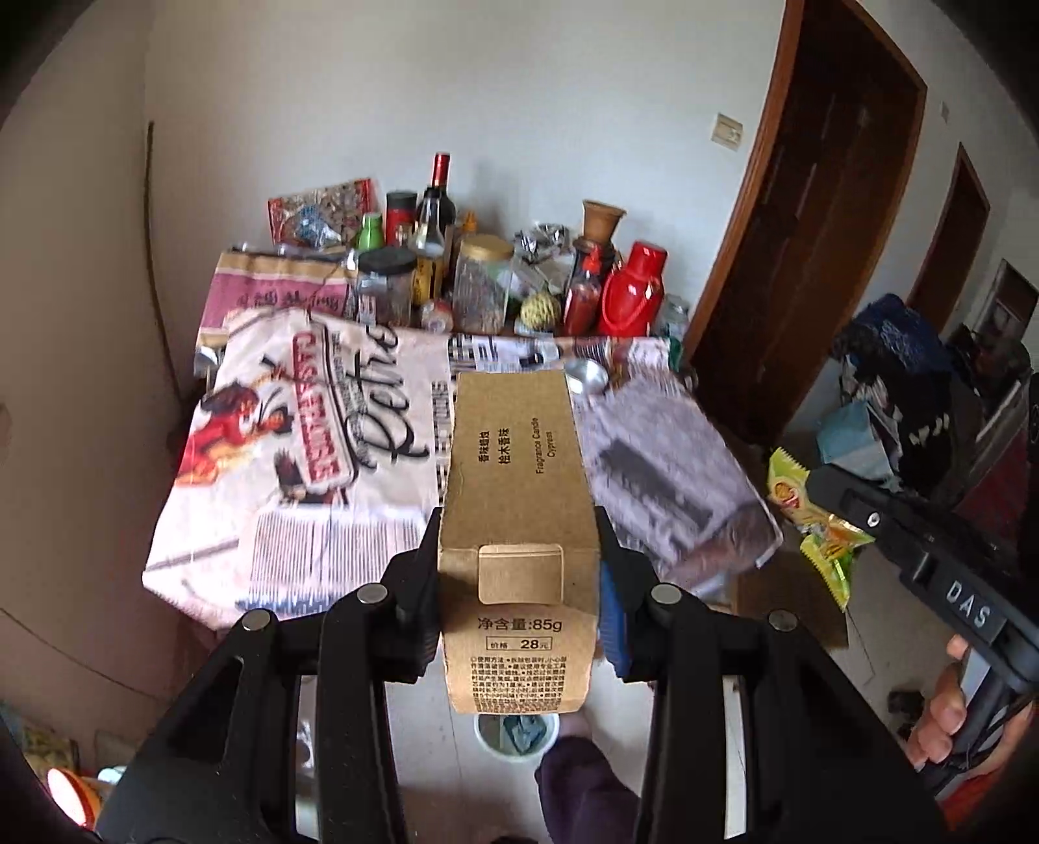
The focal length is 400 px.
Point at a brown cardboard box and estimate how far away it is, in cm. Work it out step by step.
Position in the image: (517, 567)
Edge pixels: (439, 542), (598, 542)
Apparent span = 598 - 439 = 159 px
Physical span ≈ 3.8 cm
Depth = focal length · physical span / apparent span = 400 · 3.8 / 159 = 9.6 cm
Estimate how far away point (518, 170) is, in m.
0.77
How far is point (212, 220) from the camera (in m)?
0.64
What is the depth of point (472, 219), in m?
0.72
